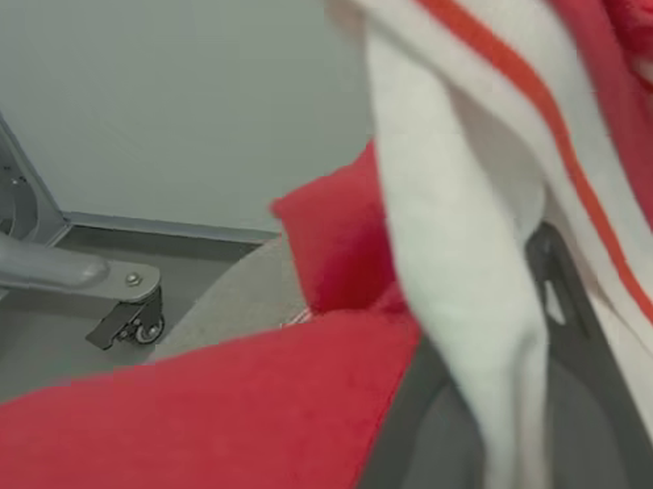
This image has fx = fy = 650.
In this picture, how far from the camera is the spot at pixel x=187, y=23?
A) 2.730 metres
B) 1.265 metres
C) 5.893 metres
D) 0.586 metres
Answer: D
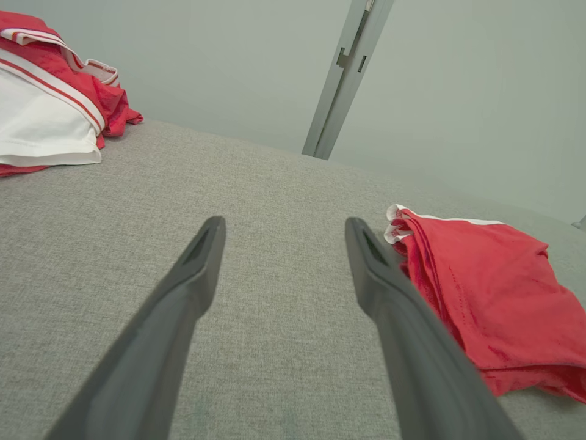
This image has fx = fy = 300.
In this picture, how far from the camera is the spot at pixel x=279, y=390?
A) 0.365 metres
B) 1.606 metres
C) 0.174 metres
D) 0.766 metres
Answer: C
